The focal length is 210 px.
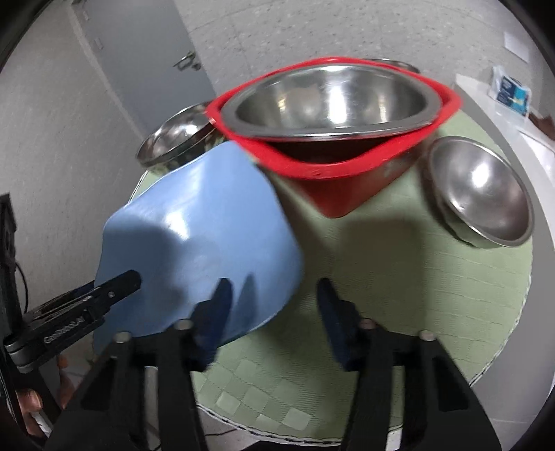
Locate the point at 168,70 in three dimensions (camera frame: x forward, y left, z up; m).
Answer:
(0.854, 0.596, 0.897)

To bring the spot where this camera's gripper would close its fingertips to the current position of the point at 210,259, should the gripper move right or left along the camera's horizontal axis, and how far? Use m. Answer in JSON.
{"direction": "left", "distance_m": 0.055}

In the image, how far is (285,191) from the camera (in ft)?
0.682

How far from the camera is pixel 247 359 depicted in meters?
0.133

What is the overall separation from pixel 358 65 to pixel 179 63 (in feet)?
3.651

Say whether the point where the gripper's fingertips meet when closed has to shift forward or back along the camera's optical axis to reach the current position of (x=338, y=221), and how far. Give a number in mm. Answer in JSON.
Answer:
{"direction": "forward", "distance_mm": 45}

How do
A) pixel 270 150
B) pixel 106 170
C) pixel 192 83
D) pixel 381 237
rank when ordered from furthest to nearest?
pixel 106 170 → pixel 192 83 → pixel 381 237 → pixel 270 150

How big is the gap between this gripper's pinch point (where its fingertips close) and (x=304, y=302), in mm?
31

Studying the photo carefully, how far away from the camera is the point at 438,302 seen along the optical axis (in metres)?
0.111

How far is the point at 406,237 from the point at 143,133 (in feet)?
5.907

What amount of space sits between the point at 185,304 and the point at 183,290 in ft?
0.042

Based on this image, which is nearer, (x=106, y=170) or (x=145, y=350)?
(x=145, y=350)

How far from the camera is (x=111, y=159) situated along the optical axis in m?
1.157

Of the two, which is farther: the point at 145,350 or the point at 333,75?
the point at 333,75

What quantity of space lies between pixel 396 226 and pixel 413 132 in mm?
82

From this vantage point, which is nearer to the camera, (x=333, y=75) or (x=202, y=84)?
(x=333, y=75)

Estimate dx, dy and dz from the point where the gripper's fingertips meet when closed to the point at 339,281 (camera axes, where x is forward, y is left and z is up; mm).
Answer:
(18, -47, -1)

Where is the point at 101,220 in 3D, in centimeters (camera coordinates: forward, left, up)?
(116.6, 122.6, 6.3)

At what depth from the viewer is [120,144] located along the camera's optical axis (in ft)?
3.913

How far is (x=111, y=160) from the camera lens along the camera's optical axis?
3.811 ft

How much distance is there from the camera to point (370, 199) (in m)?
0.176

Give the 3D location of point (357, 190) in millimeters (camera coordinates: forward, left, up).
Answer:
(142, -60, 27)

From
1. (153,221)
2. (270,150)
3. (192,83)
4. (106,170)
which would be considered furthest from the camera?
(106,170)

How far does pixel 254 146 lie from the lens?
0.419 ft

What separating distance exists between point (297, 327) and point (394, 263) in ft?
0.280

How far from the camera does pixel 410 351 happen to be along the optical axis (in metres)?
0.061

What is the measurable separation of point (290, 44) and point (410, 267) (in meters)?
0.912
